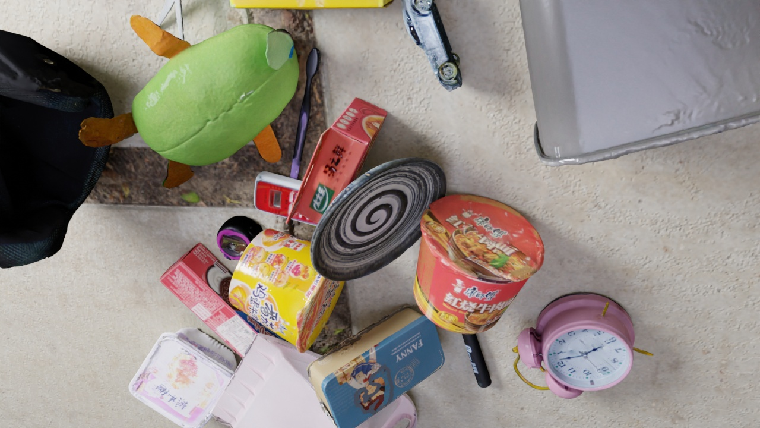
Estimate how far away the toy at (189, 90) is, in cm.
59.9
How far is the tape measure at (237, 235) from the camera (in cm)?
72.3
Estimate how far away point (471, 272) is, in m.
0.57
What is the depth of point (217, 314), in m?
0.75
